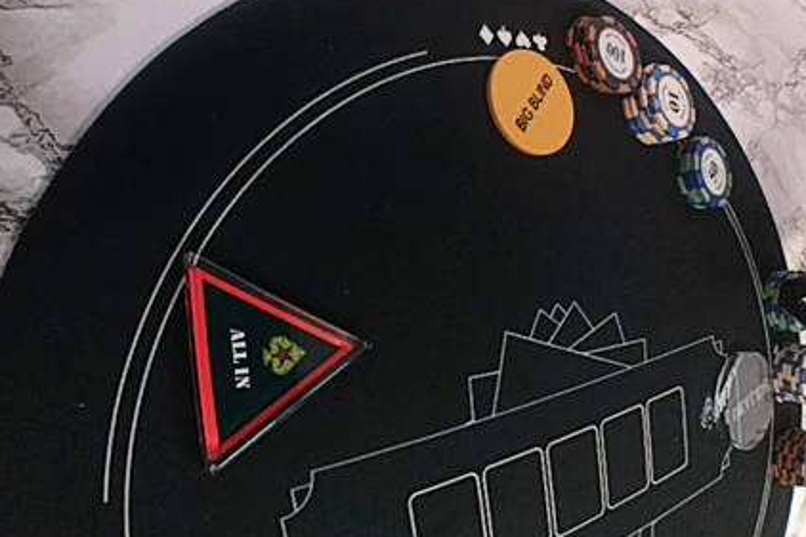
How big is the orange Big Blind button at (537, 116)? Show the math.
True size ≈ 4.9 cm
Edge pixels: (506, 54), (555, 152)
Size in the image = √((555 − 506)² + (152 − 54)²) = 110 px
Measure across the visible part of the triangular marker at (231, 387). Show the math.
True size ≈ 5.4 cm
Edge pixels: (202, 446), (277, 298)
Size in the image = √((277 − 202)² + (446 − 298)²) = 166 px
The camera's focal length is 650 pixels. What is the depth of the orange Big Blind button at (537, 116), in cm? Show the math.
Distance = focal length × true size / size in the image = 650 × 4.9 / 110 = 29.0 cm
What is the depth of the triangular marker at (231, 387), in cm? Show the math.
Distance = focal length × true size / size in the image = 650 × 5.4 / 166 = 21.1 cm
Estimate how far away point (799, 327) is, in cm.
38.9
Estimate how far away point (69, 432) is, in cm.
17.1
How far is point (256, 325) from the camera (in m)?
0.20
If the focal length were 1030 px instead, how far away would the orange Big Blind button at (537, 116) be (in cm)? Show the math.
Distance = focal length × true size / size in the image = 1030 × 4.9 / 110 = 45.9 cm
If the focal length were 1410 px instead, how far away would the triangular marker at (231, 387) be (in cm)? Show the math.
Distance = focal length × true size / size in the image = 1410 × 5.4 / 166 = 45.9 cm
